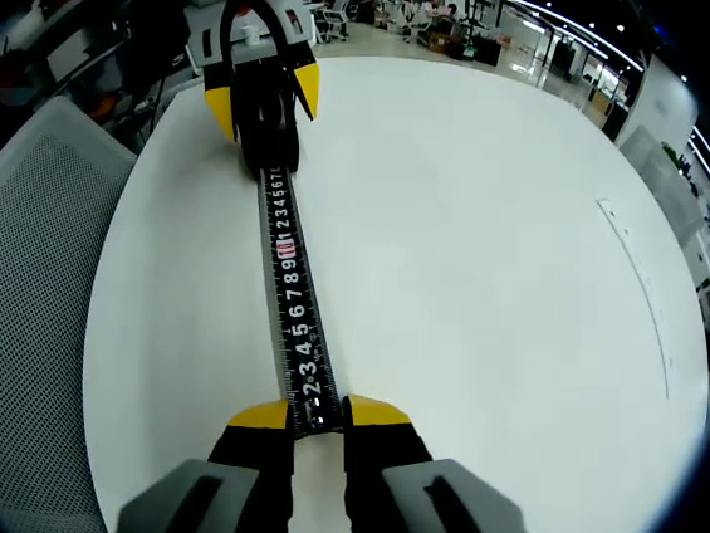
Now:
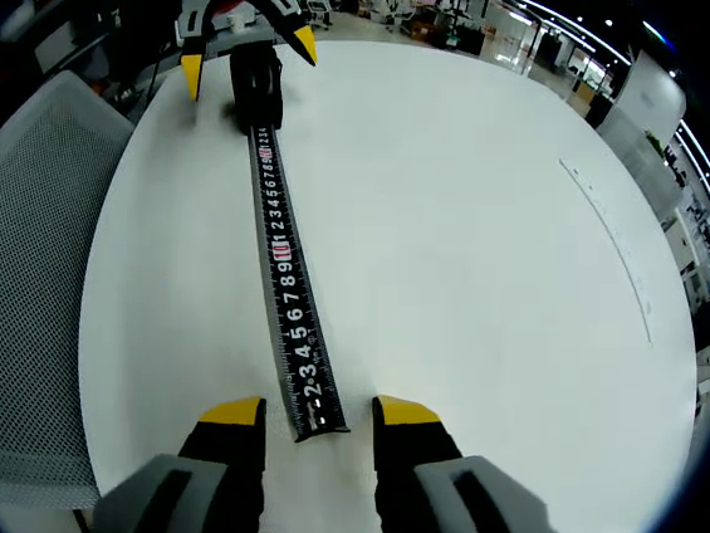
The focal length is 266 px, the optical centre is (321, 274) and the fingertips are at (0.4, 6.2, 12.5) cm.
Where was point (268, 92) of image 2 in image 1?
[280, 127]
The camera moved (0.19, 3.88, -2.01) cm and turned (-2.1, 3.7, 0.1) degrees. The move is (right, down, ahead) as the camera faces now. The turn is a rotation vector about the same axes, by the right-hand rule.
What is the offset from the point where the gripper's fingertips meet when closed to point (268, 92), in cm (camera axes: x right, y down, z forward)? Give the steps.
Match in image 1: (280, 127)
Lens distortion: too large to triangulate
Depth by eye: about 19.7 cm
Right of the camera: about -4.9 cm
Down from the camera: about -16.6 cm
From the fingertips = (right, down, depth) - fingertips = (-4.9, -16.6, 19.7) - (0.4, 6.2, 12.5) = (-5.3, -22.8, 7.2) cm
Would closing now pinch that exact spot? no
